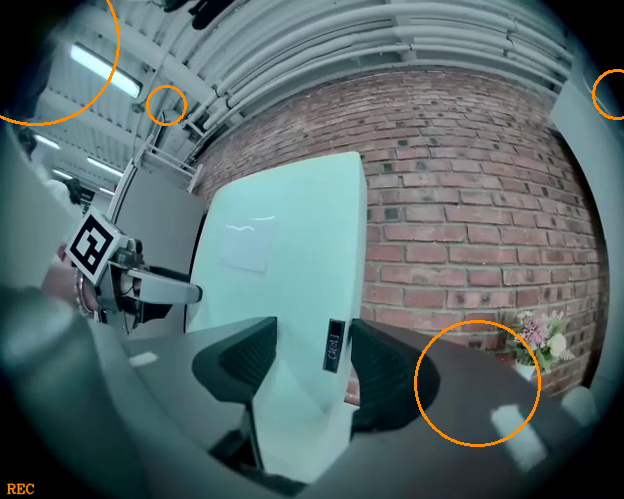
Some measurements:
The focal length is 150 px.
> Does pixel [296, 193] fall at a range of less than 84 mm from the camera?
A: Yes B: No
B
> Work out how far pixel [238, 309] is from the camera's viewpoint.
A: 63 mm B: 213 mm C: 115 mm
C
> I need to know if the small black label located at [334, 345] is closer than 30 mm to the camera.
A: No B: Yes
A
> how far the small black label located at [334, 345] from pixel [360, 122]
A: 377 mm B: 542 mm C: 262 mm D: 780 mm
D
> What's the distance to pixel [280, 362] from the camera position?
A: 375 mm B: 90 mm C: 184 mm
B
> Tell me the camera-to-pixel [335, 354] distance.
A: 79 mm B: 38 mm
A
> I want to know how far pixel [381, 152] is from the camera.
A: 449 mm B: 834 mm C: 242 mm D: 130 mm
A
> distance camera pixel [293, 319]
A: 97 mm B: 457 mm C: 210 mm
A
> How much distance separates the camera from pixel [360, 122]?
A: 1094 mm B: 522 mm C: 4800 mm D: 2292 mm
B
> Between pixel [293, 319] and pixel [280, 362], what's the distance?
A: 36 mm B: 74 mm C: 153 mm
A
